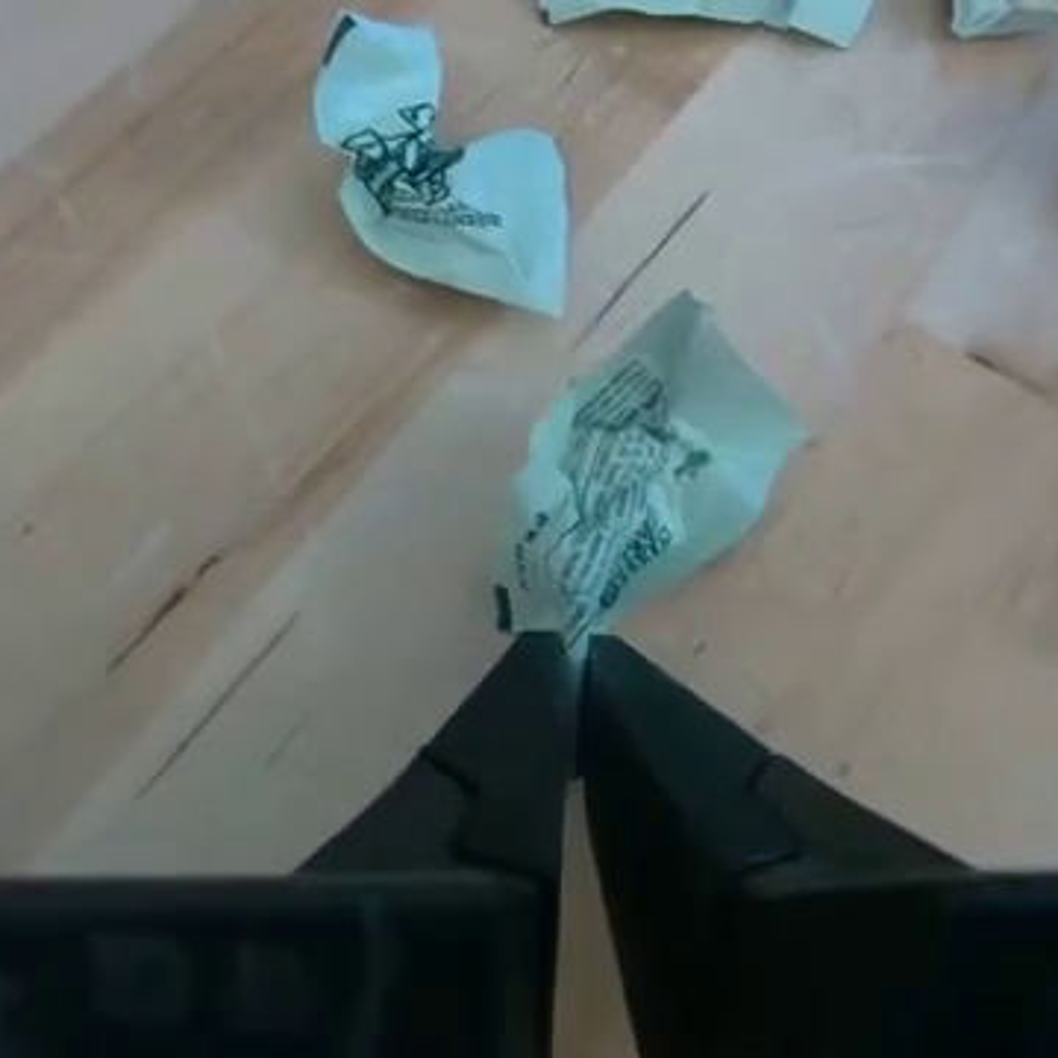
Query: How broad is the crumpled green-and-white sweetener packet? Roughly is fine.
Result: 3 cm.
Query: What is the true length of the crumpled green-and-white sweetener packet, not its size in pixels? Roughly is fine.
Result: 4 cm.
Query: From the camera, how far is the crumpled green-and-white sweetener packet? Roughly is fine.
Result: 11 cm.
